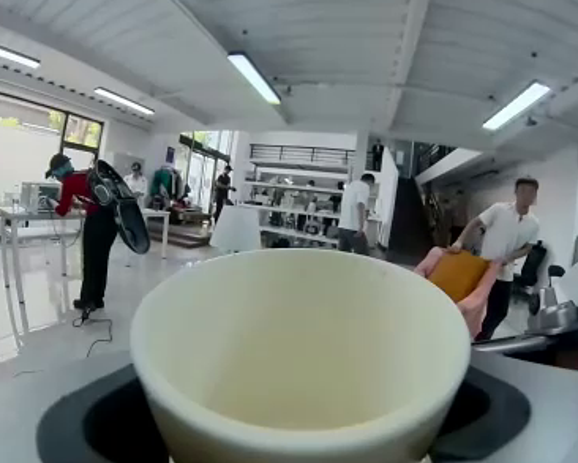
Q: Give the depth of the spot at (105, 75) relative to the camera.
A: It's 8.4 feet away.
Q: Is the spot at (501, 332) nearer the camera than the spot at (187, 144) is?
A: yes
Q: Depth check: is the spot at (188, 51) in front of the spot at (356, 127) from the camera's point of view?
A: yes
